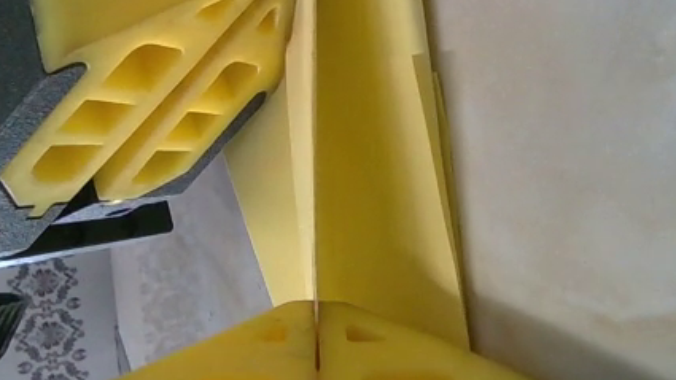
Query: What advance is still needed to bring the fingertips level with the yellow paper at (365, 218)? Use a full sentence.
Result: Counting only the direction the gripper points, the yellow paper at (365, 218) is ahead of the jaw tips by 12 mm.
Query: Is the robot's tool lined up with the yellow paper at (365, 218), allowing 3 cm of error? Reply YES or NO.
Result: YES
